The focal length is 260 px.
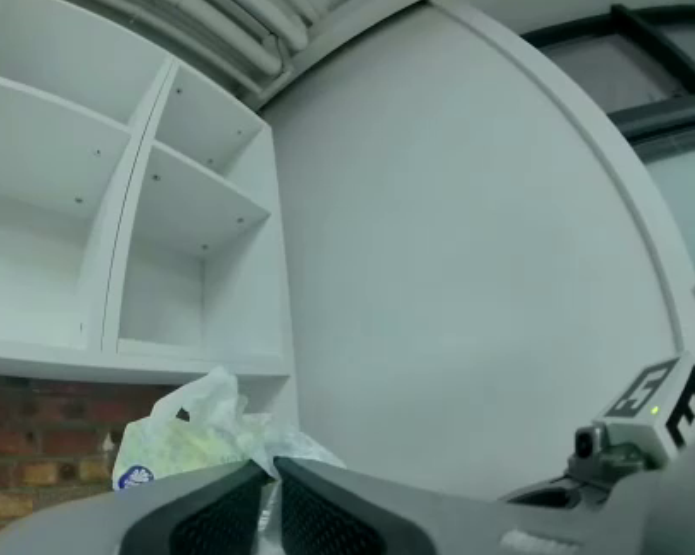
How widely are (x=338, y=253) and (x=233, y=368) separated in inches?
22.88

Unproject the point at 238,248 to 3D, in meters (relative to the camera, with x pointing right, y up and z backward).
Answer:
(-0.232, 0.070, -0.530)

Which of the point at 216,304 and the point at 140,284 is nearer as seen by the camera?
the point at 140,284

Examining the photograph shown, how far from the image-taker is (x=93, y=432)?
0.26 metres

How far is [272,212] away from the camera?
513 mm

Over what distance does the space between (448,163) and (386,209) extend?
0.22 metres

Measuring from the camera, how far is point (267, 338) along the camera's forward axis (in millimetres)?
424

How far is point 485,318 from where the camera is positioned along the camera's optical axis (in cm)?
58.9

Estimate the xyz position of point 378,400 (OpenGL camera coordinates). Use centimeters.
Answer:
(9.1, -31.1, -62.9)

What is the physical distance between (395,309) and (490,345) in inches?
9.66

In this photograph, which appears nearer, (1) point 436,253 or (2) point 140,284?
(2) point 140,284

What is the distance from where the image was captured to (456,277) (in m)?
0.65

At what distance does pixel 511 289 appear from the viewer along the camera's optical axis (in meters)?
0.58

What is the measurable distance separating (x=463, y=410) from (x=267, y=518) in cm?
58.6

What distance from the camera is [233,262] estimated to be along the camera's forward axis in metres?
0.53

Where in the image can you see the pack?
(181,436)

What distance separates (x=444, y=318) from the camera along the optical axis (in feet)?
2.07

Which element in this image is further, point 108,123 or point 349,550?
point 108,123
